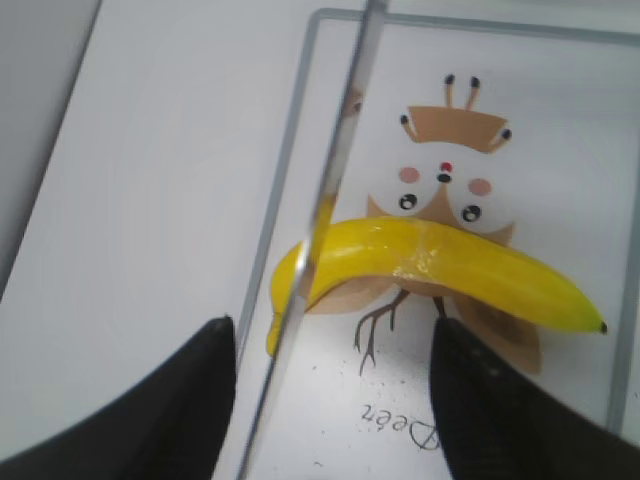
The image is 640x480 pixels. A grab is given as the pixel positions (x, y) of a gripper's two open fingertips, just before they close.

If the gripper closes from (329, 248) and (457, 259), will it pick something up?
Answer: No

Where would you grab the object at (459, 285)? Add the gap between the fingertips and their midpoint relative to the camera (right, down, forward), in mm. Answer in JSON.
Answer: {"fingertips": [[402, 204], [415, 304]], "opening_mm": 61, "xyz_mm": [52, 17, 296]}

